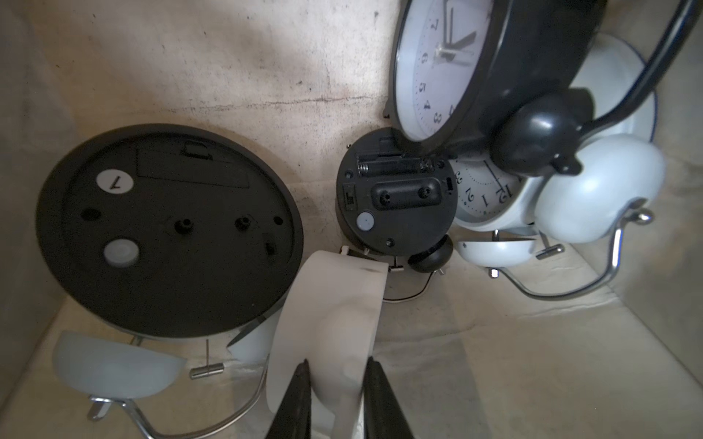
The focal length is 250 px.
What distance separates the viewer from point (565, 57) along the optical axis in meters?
0.096

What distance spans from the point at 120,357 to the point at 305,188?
152mm

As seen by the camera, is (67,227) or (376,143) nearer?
(67,227)

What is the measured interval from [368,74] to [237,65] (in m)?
0.096

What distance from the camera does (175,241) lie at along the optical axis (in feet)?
0.423

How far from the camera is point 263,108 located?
0.620 ft

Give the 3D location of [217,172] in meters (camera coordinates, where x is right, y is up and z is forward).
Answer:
(-0.078, 0.034, 0.155)

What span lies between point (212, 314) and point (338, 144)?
154 millimetres

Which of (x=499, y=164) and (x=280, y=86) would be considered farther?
(x=280, y=86)

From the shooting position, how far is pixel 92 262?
106mm

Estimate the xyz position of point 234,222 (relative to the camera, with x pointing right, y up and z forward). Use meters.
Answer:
(-0.065, 0.005, 0.150)

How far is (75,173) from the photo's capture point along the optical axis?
11.3 cm

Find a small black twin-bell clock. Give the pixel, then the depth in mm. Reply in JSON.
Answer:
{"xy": [395, 197], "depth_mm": 176}

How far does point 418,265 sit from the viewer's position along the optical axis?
0.189m

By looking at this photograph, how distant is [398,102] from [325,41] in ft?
0.219

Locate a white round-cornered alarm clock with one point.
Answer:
(335,304)

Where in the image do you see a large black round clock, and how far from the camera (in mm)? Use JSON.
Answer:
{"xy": [167, 228], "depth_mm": 130}

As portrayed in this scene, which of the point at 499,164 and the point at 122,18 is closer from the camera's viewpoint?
the point at 499,164

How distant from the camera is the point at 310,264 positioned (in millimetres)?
119

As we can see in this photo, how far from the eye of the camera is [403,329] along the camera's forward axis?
19.7 centimetres
